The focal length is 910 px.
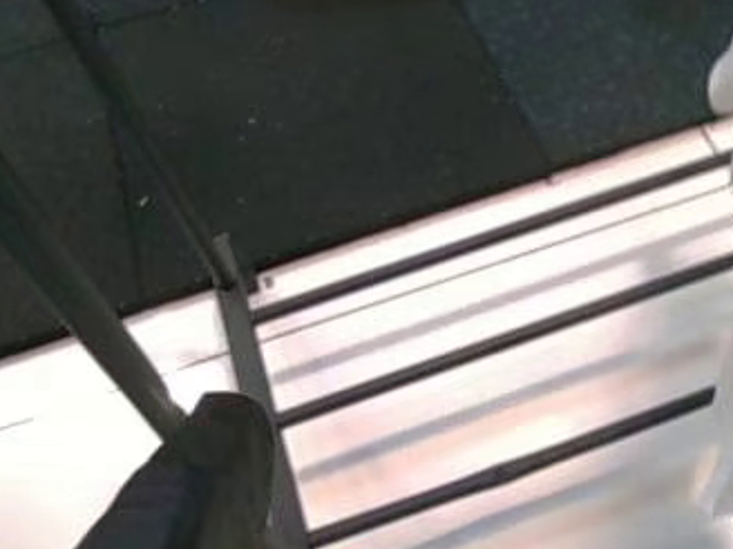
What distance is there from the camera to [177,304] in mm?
965

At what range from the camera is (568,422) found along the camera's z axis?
819 millimetres

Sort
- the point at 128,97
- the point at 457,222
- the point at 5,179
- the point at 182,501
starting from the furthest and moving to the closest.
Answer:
1. the point at 457,222
2. the point at 128,97
3. the point at 5,179
4. the point at 182,501

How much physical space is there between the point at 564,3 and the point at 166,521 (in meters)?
1.109

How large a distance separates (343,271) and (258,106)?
25.0 centimetres

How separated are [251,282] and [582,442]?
387 millimetres

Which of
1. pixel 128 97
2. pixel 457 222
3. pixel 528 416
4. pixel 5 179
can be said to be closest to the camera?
pixel 5 179

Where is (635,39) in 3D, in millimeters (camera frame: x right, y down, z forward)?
(316, -276, 1048)

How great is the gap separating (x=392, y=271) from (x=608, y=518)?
0.288 metres

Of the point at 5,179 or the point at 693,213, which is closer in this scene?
the point at 5,179

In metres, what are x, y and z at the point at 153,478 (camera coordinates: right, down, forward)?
(-0.019, 0.019, 0.085)

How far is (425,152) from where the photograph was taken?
3.307 feet

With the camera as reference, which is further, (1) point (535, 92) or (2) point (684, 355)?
(1) point (535, 92)

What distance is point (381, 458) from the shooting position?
32.73 inches

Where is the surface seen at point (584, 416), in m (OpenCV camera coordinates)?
(0.202, 0.132, 0.819)

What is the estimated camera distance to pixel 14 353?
96.3 cm

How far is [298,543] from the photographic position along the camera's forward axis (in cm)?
66.0

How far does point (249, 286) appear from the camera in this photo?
0.939 metres

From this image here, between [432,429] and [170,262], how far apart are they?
1.116 feet

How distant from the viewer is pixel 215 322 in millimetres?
945

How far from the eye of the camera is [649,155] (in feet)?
3.180

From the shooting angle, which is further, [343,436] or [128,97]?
[343,436]

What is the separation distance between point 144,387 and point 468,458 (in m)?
0.471
